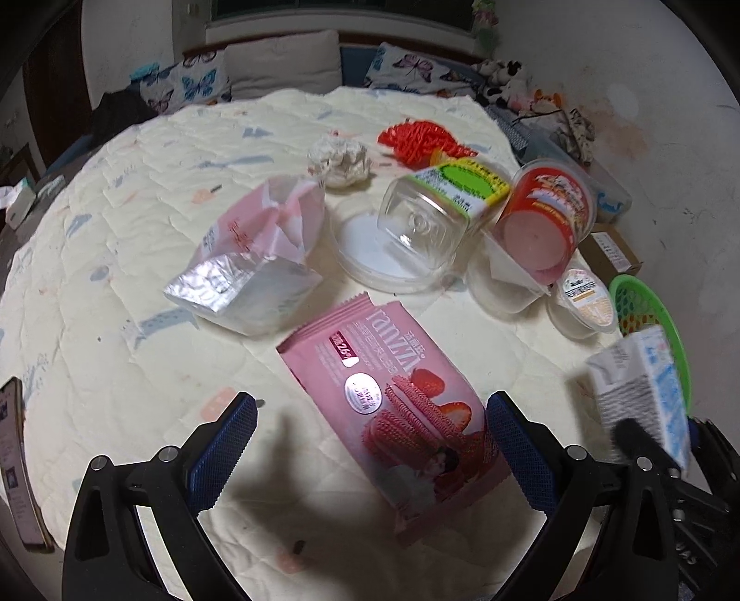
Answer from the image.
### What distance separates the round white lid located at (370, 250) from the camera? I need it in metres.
0.209m

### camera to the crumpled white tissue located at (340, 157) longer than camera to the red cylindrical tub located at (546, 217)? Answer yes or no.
Yes

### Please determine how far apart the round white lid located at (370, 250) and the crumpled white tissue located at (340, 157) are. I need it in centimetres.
8.5cm

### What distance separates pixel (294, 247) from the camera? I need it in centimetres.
13.1cm

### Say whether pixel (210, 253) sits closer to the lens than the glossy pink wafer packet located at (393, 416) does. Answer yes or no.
No

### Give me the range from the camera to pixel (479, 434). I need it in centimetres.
10.6cm

